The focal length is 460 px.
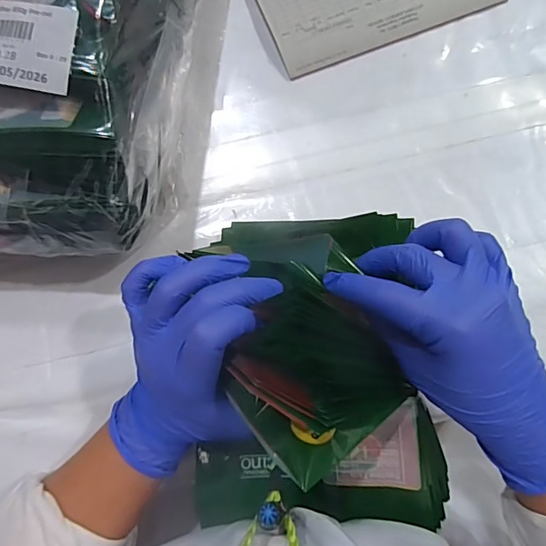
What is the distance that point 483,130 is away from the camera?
0.37m

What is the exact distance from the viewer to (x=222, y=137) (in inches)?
15.20

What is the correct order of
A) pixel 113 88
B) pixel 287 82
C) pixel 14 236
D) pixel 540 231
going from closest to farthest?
pixel 113 88 < pixel 14 236 < pixel 540 231 < pixel 287 82

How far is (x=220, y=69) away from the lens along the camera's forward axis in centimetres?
40.0

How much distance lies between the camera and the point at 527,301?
35.0cm

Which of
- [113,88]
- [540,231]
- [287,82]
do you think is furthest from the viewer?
[287,82]

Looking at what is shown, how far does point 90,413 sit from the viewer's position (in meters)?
0.36

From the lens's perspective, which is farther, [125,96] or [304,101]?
[304,101]

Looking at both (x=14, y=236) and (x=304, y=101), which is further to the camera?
(x=304, y=101)

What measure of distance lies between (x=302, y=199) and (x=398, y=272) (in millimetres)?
147

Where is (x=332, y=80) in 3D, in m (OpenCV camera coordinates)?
(0.053, -0.170, 0.387)

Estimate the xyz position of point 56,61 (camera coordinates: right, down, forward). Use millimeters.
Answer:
(-126, -125, 265)

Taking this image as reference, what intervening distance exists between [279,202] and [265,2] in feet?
0.60

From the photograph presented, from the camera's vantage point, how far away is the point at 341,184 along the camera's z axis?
0.37 meters

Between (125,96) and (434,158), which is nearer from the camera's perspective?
(125,96)

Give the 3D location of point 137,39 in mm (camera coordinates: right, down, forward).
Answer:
(-89, -155, 295)

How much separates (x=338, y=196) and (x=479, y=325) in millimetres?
180

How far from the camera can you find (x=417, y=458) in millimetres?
285

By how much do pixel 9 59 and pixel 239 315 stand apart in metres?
0.20

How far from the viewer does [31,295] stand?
0.37m

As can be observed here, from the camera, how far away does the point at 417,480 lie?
0.933 feet

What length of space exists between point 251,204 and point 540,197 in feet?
0.78

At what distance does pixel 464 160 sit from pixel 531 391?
0.660ft
